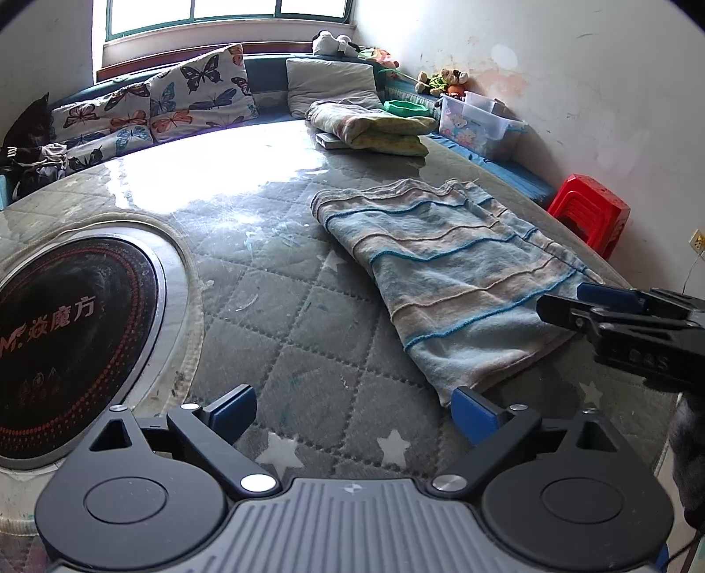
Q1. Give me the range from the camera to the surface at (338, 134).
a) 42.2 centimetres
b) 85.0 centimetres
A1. a)

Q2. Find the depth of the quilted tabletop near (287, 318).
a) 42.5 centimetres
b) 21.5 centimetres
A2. b)

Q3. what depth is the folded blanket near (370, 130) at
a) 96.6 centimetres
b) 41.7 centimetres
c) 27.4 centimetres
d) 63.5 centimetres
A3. b)

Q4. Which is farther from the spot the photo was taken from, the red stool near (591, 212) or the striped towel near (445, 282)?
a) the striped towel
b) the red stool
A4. b)

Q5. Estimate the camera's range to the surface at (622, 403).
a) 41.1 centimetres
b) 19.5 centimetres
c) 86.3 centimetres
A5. b)

